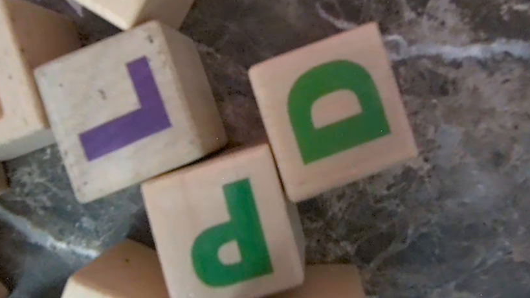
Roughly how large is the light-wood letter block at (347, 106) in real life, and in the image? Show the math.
True size ~ 3.0 cm
Edges: (268, 135), (398, 89)
Apparent size = sqrt((398 - 268)**2 + (135 - 89)**2) = 138 px
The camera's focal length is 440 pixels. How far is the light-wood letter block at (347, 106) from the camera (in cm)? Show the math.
Distance from the camera = focal length * true size / apparent size = 440 * 3.0 / 138 = 9.6 cm
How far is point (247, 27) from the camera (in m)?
0.12
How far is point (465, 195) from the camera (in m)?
0.12
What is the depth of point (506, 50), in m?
0.12
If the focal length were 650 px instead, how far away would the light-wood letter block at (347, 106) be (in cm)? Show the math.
Distance from the camera = focal length * true size / apparent size = 650 * 3.0 / 138 = 14.1 cm
